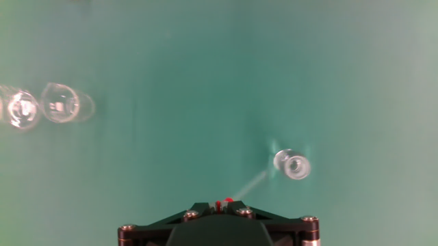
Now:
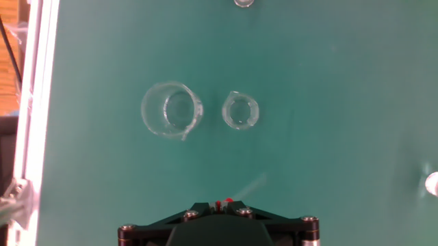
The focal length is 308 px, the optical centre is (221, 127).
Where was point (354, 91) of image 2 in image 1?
[191, 75]
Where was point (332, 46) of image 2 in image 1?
[164, 31]
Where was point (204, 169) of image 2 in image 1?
[47, 173]
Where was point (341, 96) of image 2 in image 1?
[179, 81]
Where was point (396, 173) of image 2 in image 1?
[243, 154]
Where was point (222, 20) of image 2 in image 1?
[49, 14]
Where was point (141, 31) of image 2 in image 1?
out of view
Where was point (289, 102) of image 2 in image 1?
[128, 93]
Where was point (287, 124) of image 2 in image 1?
[128, 116]
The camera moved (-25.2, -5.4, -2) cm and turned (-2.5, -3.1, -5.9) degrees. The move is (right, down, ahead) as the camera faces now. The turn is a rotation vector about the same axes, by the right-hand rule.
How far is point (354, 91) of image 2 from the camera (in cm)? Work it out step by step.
In image 1: (191, 75)
Lens distortion: small
With the camera's turn undone = (191, 75) rotated by (2.5, 3.1, 5.9) degrees = (214, 59)
Disparity in x = 214 − 354 = -140 px
Pixels from centre = 214 − 221 = -7 px
Depth = (focal length × move right − pixels from centre × move ahead) ÷ disparity = (308 × (-25.2) − (-7) × (-2)) ÷ (-140) = (-7761.6 − 14) ÷ (-140) = -7775.6 ÷ (-140) = 55.5 cm
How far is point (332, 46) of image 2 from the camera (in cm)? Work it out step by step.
In image 1: (164, 31)
Lens distortion: small
With the camera's turn undone = (164, 31) rotated by (2.5, 3.1, 5.9) degrees = (191, 12)
Disparity in x = 191 − 332 = -141 px
Pixels from centre = 191 − 221 = -30 px
Depth = (focal length × move right − pixels from centre × move ahead) ÷ disparity = (308 × (-25.2) − (-30) × (-2)) ÷ (-141) = (-7761.6 − 60) ÷ (-141) = -7821.6 ÷ (-141) = 55.5 cm
